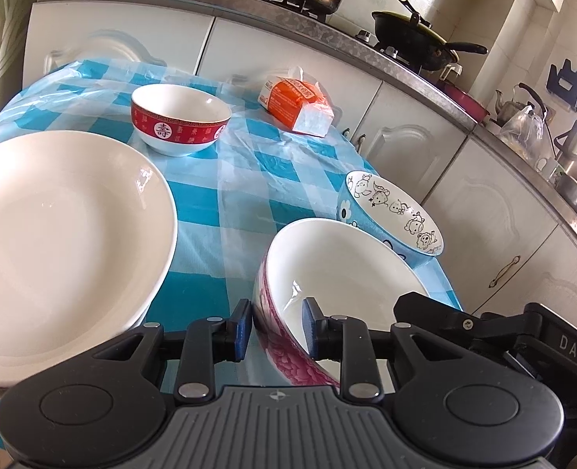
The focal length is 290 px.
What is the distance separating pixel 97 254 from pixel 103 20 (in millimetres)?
492

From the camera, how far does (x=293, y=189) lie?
1.080ft

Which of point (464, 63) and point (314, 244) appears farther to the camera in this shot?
point (464, 63)

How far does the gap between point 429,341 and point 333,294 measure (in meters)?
0.108

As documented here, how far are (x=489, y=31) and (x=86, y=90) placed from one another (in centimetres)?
136.9

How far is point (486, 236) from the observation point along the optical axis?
2.267 ft

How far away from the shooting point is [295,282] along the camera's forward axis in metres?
0.178

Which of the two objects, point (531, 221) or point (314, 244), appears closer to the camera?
point (314, 244)

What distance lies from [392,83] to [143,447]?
28.08 inches

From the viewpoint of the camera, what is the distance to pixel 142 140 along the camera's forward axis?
27.6 cm

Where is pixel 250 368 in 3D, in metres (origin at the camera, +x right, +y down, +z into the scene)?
(-0.022, 0.079, 0.157)

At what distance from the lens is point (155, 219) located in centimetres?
14.4

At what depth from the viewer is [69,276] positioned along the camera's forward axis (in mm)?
121

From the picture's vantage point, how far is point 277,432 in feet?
0.154

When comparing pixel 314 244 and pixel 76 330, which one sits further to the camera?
pixel 314 244

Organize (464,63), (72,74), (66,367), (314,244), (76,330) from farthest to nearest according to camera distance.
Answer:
(464,63) → (72,74) → (314,244) → (76,330) → (66,367)

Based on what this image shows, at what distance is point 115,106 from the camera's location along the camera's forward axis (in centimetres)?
31.0

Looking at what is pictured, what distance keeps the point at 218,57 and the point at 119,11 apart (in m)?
0.219

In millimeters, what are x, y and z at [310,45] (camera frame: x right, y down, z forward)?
(44, -368, 481)

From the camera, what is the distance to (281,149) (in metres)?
0.400

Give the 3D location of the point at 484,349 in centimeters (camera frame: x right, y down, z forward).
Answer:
(8.2, 4.7, 9.4)

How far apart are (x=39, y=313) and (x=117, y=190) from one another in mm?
90

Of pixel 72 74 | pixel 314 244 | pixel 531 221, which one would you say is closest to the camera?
pixel 314 244
